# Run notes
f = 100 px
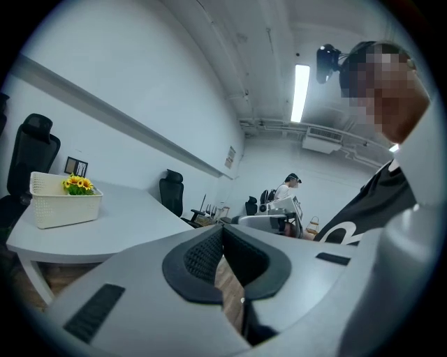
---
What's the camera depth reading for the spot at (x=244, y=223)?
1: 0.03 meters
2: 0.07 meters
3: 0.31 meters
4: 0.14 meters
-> 4
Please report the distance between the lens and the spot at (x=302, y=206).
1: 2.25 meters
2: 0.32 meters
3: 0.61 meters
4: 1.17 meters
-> 1
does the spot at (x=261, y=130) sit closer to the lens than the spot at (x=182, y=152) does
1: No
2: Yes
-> 1
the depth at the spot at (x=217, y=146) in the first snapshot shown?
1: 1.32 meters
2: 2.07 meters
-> 2
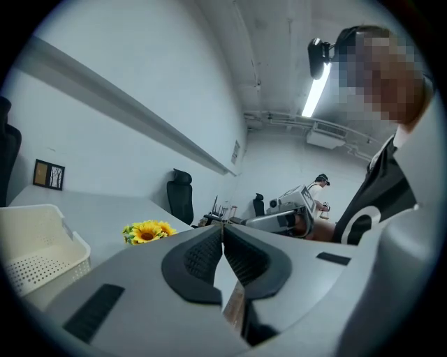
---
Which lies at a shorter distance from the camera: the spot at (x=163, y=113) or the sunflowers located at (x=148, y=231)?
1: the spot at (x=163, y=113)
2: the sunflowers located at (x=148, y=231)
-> 2
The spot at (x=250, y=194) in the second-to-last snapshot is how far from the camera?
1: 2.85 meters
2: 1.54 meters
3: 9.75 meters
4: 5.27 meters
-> 1
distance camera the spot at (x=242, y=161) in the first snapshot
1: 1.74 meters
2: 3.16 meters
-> 2
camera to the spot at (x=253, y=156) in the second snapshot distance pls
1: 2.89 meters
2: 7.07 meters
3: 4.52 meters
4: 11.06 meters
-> 1
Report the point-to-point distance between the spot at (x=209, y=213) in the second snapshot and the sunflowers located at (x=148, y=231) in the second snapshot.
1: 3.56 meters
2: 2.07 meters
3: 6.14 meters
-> 2
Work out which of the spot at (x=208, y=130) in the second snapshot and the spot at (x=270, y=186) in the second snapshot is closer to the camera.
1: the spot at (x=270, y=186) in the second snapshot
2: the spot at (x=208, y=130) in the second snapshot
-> 2
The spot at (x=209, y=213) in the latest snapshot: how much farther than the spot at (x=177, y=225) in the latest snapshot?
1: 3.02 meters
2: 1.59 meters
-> 2
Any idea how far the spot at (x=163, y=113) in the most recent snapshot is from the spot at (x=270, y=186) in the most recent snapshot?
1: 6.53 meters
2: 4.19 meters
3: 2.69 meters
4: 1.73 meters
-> 3
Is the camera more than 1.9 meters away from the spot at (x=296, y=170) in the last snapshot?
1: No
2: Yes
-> 2
